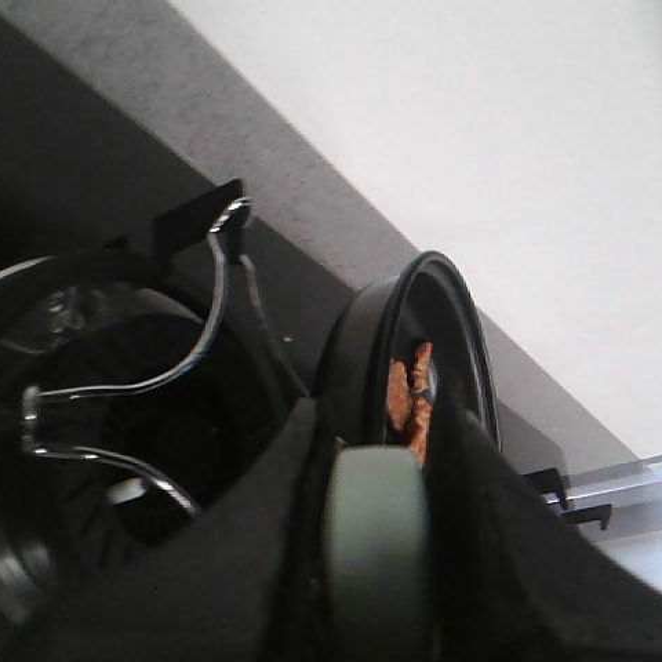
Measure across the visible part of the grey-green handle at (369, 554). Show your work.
Real size ≈ 1.4 cm
Edges: (324, 557), (426, 552)
Size in the image = sqrt((426 - 324)^2 + (557 - 552)^2) = 102 px
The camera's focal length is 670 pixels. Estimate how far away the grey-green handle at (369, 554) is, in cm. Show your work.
Depth = focal length * real size / size in the image = 670 * 1.4 / 102 = 9.2 cm
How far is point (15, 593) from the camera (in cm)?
20.6
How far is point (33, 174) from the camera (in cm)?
28.0
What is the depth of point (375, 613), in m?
0.089
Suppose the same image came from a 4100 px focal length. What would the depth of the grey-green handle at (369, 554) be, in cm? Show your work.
Depth = focal length * real size / size in the image = 4100 * 1.4 / 102 = 56.3 cm
